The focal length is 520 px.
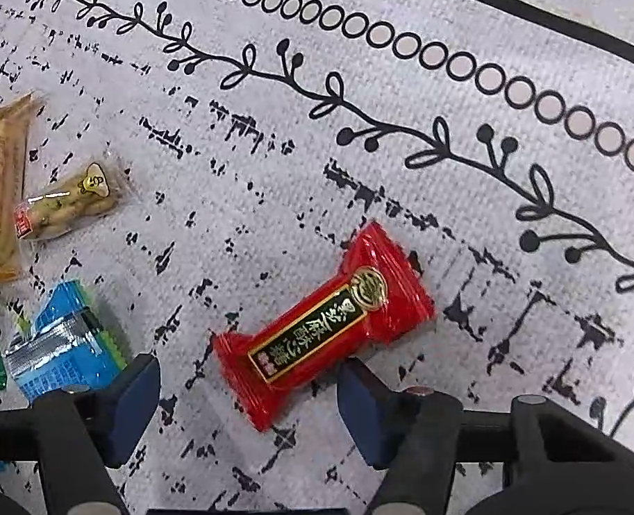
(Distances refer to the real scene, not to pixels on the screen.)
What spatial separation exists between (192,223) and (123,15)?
11.7 centimetres

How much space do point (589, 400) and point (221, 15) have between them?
0.20 meters

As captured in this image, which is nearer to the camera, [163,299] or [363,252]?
[363,252]

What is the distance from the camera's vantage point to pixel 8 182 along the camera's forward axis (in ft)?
0.69

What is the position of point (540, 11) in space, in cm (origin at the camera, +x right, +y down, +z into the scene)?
(7.9, -8.1, 15.0)

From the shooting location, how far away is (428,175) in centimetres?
15.8

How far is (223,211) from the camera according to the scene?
0.614 ft

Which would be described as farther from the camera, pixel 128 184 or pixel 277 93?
pixel 128 184

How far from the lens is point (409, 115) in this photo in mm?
162

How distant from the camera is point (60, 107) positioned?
0.749ft

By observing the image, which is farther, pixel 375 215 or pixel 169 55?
pixel 169 55

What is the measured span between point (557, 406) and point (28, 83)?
11.13 inches

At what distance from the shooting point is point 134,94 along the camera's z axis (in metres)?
0.21

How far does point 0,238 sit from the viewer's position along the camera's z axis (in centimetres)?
19.9

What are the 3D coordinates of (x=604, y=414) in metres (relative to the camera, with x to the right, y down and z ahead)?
(0.082, 0.044, 0.125)

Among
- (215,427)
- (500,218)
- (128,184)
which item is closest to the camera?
(500,218)

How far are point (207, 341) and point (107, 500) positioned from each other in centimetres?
12.0

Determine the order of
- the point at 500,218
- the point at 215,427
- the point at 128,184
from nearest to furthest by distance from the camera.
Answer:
the point at 500,218
the point at 215,427
the point at 128,184

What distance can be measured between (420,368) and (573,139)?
8.3cm

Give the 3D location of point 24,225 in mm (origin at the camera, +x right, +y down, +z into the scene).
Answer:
(-124, -13, 196)

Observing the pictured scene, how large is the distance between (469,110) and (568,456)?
111mm

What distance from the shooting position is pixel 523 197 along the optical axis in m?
0.14

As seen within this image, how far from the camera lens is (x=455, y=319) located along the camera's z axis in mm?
148
